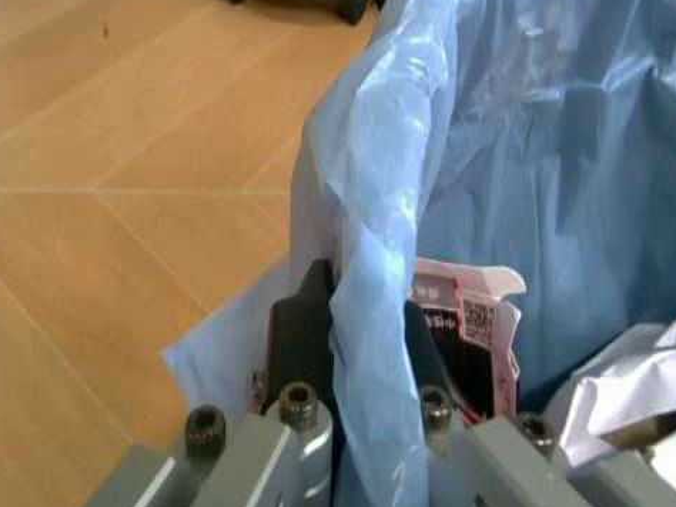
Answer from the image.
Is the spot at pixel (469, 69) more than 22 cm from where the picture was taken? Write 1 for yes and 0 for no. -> 0
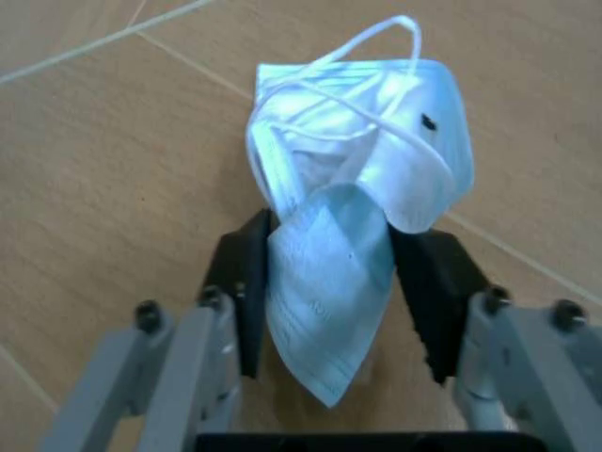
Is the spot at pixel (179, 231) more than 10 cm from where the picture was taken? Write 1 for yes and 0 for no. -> 1
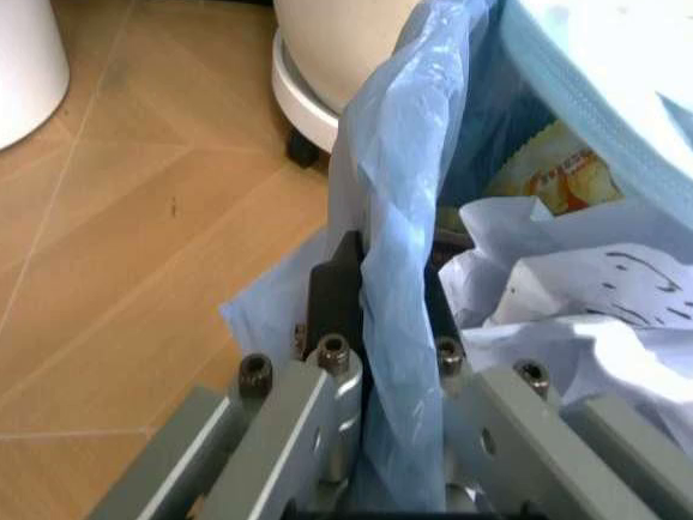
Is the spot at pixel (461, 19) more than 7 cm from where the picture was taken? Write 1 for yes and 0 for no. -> 1
